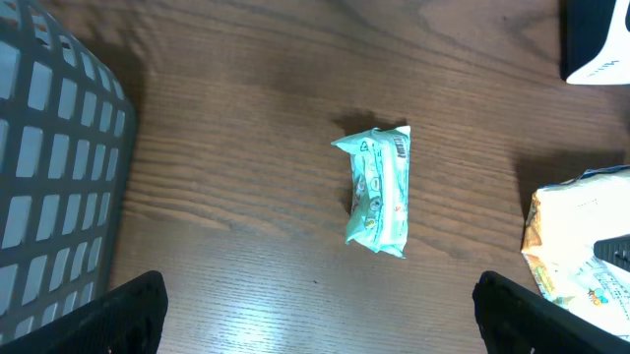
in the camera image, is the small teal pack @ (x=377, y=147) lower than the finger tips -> No.
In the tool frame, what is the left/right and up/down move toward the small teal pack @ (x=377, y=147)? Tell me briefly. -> Shift 5.3 cm to the right and 2.8 cm down.
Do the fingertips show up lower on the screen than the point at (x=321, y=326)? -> No.
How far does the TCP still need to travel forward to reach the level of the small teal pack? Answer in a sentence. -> Measured along the approach axis, the fingertips are short of the small teal pack by 19.3 cm.
